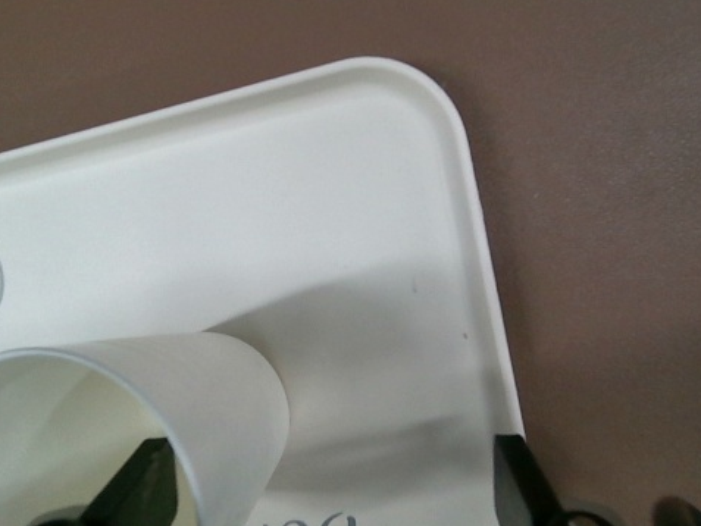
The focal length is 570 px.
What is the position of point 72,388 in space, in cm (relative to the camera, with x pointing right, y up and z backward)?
(-7.9, -3.6, -16.5)

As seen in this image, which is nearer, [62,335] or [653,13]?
[653,13]

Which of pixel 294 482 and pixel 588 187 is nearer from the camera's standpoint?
pixel 588 187

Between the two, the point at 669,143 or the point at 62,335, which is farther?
the point at 62,335

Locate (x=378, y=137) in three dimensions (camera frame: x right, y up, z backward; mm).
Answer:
(9, 40, -177)

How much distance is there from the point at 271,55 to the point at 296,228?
2.33 inches

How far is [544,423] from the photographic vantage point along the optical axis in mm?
175

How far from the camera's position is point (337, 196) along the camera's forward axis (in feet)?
0.593

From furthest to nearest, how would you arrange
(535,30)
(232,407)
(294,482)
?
(294,482) → (535,30) → (232,407)

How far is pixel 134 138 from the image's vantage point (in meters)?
0.192

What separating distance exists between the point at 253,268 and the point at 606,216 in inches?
4.39

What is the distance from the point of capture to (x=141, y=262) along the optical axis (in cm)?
19.5

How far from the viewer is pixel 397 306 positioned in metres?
0.179

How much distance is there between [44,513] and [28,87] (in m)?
0.146

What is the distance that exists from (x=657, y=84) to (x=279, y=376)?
0.484 ft

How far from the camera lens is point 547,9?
6.62 inches

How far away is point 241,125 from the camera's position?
0.186 meters

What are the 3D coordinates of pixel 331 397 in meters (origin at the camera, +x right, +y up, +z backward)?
(-0.006, -0.043, -0.185)

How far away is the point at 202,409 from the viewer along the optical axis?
135 mm

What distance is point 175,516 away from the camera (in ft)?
0.522

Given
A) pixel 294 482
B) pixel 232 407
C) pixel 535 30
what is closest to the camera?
pixel 232 407

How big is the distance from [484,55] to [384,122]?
0.038 meters

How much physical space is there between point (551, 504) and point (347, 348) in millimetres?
82
